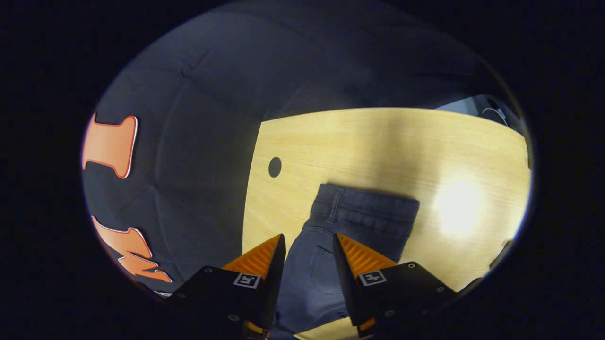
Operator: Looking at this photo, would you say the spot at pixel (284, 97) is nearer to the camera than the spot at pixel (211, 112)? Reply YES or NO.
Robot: NO
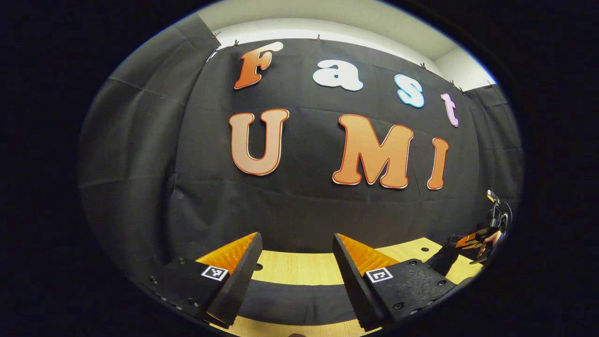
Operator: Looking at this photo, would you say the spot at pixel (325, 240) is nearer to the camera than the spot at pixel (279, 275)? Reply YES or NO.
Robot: NO
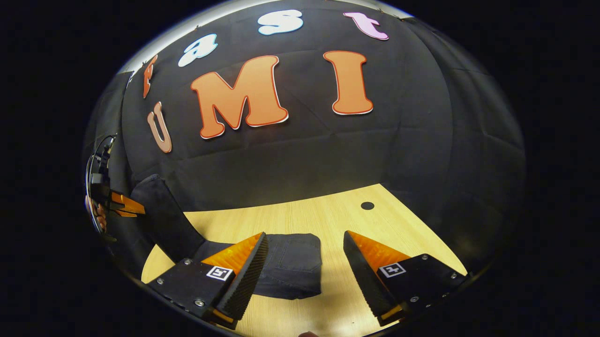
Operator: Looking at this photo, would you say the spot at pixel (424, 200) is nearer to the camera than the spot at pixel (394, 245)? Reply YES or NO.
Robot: NO
